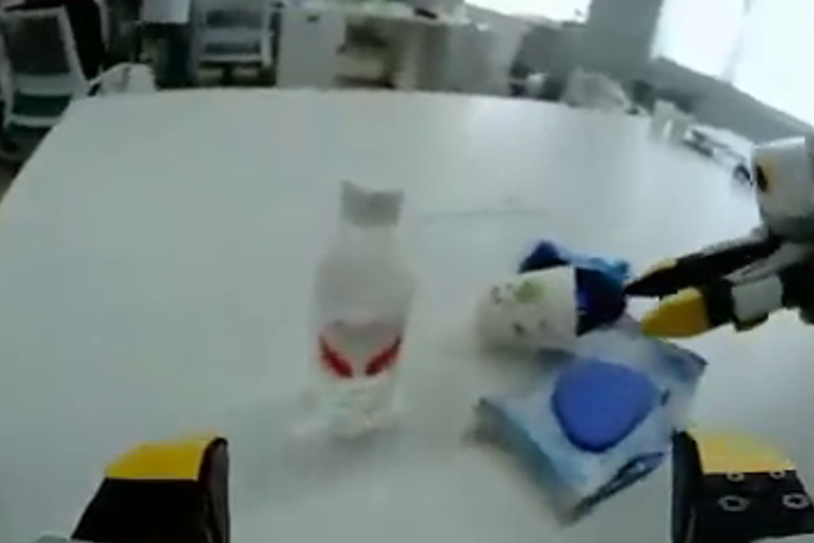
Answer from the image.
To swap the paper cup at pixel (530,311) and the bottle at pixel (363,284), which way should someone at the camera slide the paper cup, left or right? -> left
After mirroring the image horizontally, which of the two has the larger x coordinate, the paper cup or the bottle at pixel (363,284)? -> the bottle
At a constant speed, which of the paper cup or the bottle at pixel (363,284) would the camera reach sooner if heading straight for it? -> the bottle
